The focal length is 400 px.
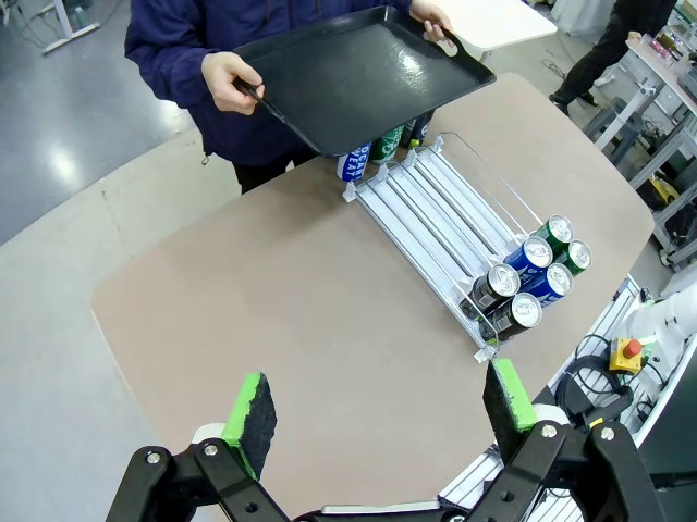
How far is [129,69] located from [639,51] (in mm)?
2739

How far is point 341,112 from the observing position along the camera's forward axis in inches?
21.46

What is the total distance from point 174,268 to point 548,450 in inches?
24.49

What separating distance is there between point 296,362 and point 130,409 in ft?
3.464

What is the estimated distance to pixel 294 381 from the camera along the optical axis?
56.4 cm

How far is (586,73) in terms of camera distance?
1851mm

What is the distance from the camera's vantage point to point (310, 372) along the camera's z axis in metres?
0.573

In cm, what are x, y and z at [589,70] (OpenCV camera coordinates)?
(142.1, -115.4, 181.6)

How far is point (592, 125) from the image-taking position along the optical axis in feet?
6.656

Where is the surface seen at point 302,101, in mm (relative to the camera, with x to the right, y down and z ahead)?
(-67, -239, 540)

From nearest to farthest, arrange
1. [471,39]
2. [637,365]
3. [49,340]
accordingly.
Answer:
[637,365] → [471,39] → [49,340]

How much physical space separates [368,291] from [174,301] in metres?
0.313

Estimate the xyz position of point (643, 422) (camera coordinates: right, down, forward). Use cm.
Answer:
(75.4, 40.2, 75.1)

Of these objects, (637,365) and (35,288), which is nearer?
(637,365)

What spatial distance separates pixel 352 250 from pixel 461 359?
25.6cm

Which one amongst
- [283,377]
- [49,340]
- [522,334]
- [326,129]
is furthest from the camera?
[49,340]

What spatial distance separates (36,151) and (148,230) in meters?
0.994

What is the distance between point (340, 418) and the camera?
1.811 ft

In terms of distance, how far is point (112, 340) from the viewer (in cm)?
54.3

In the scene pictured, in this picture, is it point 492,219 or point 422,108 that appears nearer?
point 422,108

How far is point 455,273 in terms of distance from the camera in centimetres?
66.7

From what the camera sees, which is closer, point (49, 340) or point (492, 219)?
point (492, 219)

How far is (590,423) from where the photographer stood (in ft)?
2.258
